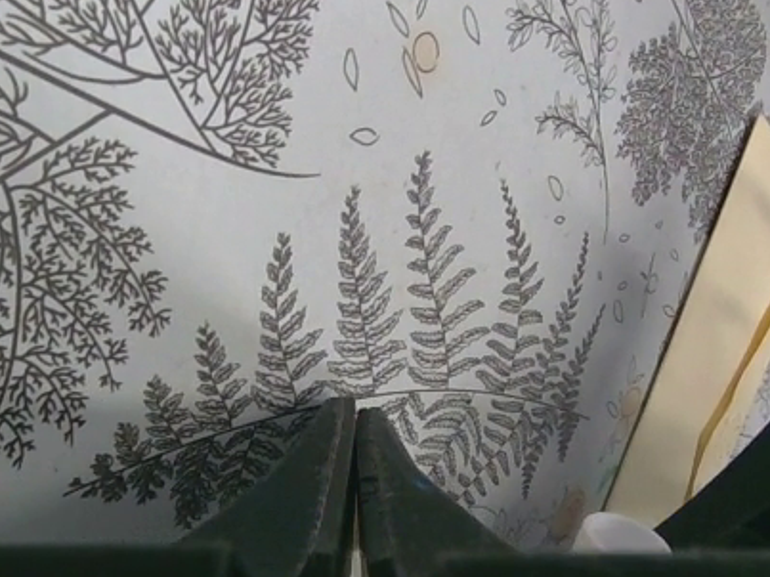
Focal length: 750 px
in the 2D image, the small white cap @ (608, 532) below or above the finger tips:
Below
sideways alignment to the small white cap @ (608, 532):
Right: 5 centimetres
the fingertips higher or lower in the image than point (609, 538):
Higher
